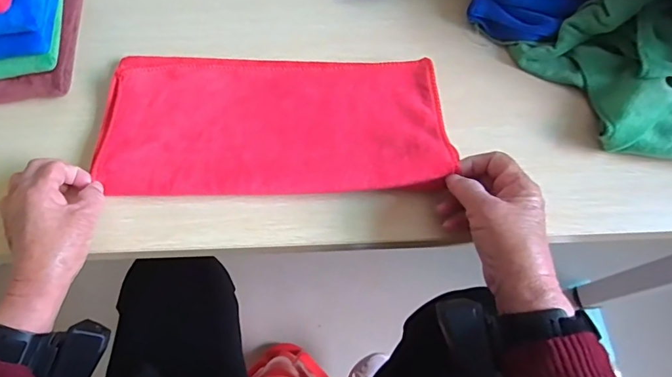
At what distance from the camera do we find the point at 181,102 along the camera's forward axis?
1.421 feet

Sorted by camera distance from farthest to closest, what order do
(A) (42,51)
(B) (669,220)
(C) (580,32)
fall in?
(C) (580,32)
(B) (669,220)
(A) (42,51)

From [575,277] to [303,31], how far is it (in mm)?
1041

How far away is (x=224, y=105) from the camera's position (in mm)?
437

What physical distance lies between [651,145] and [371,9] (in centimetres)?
31.5

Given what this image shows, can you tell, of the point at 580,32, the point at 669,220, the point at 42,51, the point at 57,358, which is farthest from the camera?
the point at 580,32

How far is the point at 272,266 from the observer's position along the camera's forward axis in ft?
3.680

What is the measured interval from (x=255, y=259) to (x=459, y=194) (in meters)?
0.808

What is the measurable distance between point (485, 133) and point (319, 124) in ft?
0.544

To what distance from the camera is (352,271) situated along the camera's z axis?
1.129 metres

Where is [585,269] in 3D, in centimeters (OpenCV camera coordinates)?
(60.8, 20.2, 120.0)

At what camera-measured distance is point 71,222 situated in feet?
1.085

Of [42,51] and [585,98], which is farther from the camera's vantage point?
[585,98]

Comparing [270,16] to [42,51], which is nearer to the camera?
[42,51]

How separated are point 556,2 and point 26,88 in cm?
56.8

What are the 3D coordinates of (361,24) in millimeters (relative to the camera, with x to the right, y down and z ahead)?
(27, -195, 528)

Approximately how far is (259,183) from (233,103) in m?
0.100

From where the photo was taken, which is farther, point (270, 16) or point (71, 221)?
point (270, 16)

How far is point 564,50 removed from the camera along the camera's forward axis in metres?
0.501

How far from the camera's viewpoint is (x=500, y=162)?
39.5 centimetres

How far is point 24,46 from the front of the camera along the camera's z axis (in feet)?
1.228

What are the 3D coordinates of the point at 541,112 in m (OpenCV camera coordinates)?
(0.207, -0.079, 0.490)

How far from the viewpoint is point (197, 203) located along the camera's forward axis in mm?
405
